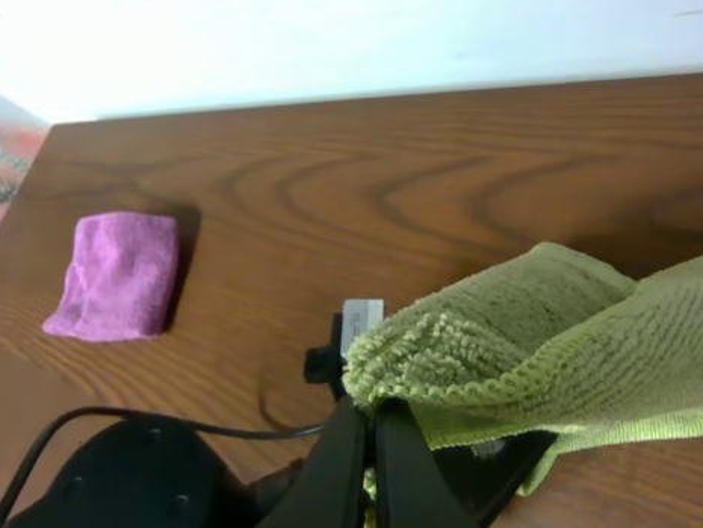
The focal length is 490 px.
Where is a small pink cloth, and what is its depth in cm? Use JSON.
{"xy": [121, 270], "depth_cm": 48.9}
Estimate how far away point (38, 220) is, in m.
0.728
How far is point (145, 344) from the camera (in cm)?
49.3
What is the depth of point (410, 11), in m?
0.396
